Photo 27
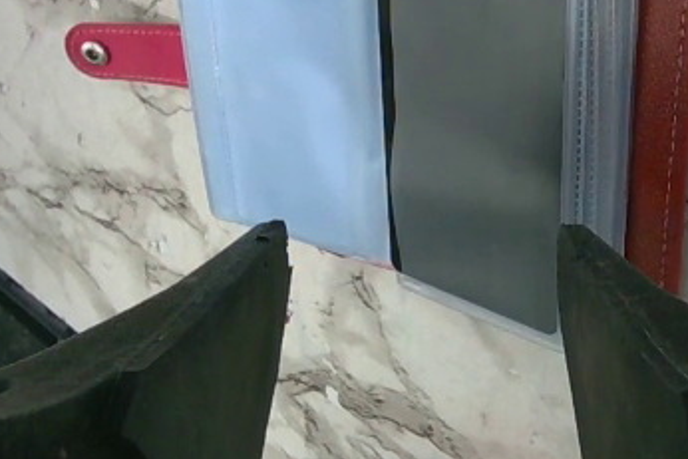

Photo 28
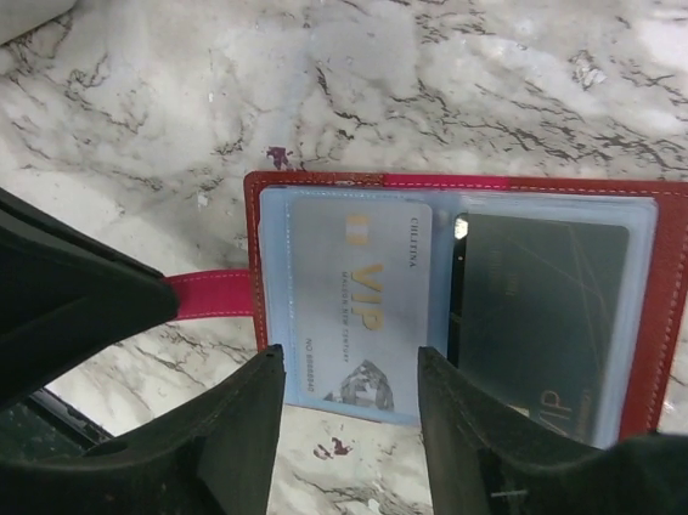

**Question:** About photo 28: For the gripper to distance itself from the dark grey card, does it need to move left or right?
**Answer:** left

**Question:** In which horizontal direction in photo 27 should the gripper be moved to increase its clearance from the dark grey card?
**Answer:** left

